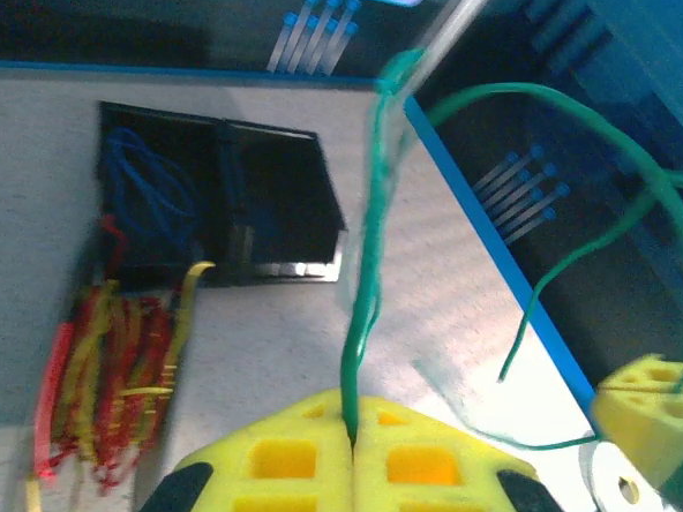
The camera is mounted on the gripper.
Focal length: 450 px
Question: How far off is the point at 532,32 from whoever took this picture, in cm?
Answer: ~67 centimetres.

Question: Could you tell me how far apart the point at 380,477 and the point at 261,170 really are, in cm?
Answer: ~54 centimetres.

Question: Order the point at 681,293 and the point at 64,212 by distance to the camera: which is closest?
Answer: The point at 64,212.

Question: How much further from the lens than the point at 261,170 is the point at 503,29, in cm?
Answer: ~12 centimetres.

Question: Who's farther from the camera here, the point at 20,256 or the point at 380,477?
Answer: The point at 20,256.

